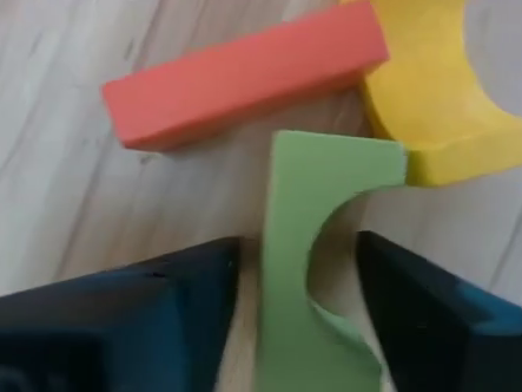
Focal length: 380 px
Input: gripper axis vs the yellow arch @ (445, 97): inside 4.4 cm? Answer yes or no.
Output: No
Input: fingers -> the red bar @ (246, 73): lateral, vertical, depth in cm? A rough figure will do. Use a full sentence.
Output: To land the fingertips on the red bar @ (246, 73), translate the gripper 1 cm left, 5 cm up and 1 cm back.
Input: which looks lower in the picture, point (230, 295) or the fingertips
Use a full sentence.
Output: Point (230, 295) is lower in the picture.
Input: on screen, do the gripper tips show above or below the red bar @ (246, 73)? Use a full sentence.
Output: In the camera image, the gripper tips are below the red bar @ (246, 73).
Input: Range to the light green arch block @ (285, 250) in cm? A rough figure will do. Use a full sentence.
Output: Measured from the camera, the light green arch block @ (285, 250) is 8 cm away.
